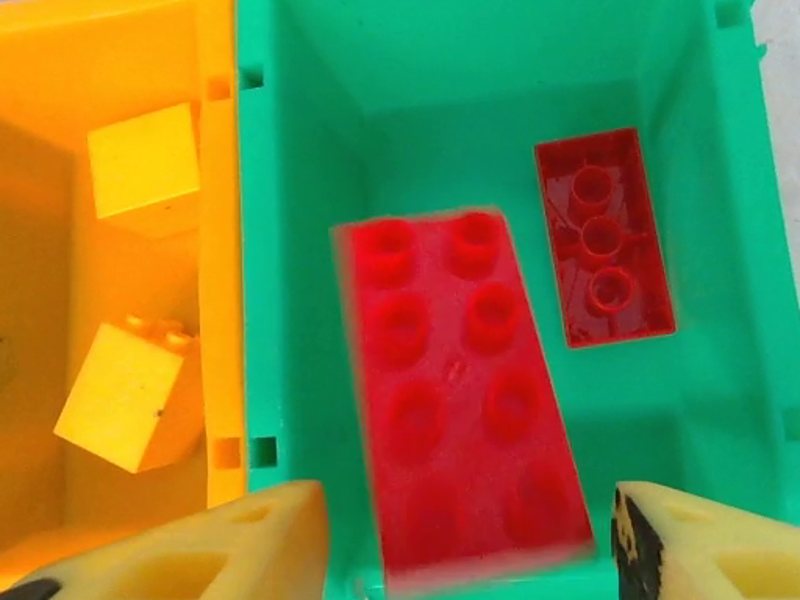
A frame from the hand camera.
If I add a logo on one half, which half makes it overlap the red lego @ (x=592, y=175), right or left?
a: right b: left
a
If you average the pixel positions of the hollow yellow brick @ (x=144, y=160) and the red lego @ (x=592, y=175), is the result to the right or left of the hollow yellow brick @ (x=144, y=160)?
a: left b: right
b
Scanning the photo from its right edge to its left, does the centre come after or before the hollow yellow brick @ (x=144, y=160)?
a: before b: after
a
